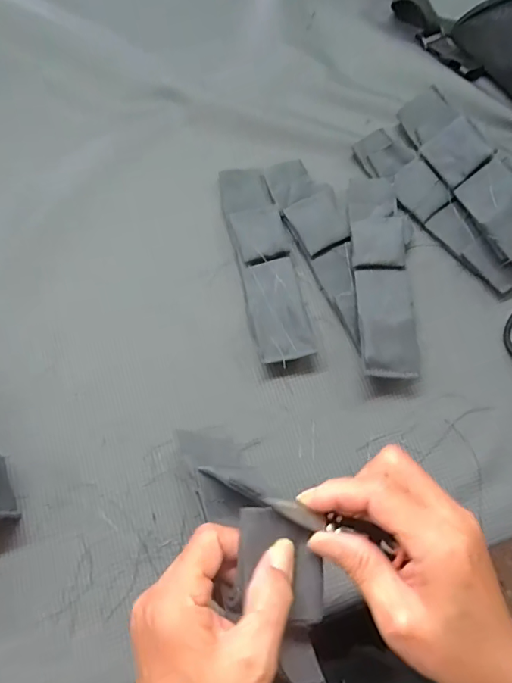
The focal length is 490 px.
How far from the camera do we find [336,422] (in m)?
0.394

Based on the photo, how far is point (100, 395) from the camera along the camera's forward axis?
394 mm

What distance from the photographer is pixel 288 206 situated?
45.5 centimetres

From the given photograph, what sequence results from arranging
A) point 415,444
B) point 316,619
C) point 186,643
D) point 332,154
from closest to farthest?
1. point 186,643
2. point 316,619
3. point 415,444
4. point 332,154

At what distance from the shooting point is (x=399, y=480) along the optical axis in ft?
0.769

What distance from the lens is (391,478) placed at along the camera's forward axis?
235 mm

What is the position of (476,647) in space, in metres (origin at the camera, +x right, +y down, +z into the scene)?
(0.095, 0.132, 0.211)

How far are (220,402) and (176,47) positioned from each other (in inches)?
15.95

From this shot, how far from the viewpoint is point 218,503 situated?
0.300 metres

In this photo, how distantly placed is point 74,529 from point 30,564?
0.122 feet

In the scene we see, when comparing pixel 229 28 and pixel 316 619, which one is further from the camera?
pixel 229 28

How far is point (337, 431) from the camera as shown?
391 millimetres

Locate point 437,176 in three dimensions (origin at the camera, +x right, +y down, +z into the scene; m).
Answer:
(0.174, -0.158, 0.470)

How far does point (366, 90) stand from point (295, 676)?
52.7 centimetres

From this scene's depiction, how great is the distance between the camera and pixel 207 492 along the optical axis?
30.4 cm

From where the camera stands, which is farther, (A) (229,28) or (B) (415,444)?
(A) (229,28)

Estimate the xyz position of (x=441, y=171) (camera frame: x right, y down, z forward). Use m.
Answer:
(0.177, -0.162, 0.466)

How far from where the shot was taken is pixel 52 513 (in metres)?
0.359

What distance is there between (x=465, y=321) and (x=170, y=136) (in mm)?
333

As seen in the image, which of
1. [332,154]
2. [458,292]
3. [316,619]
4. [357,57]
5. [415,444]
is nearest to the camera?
[316,619]

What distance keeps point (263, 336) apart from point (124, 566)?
20.0 cm

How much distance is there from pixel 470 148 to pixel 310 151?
0.490ft
